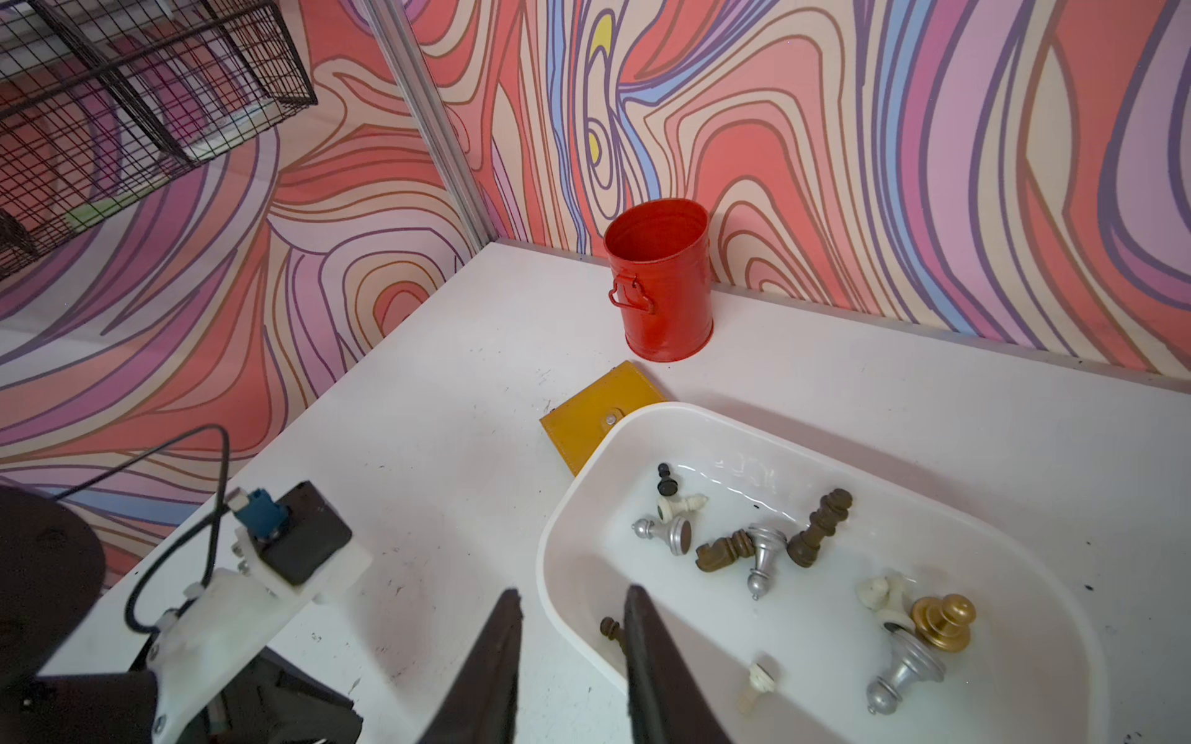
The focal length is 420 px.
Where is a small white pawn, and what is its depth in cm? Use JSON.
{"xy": [672, 504], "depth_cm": 32.1}
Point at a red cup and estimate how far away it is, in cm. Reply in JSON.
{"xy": [655, 239], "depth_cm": 43.2}
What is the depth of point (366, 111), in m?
0.566
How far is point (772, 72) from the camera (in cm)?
34.9
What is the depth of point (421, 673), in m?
0.302
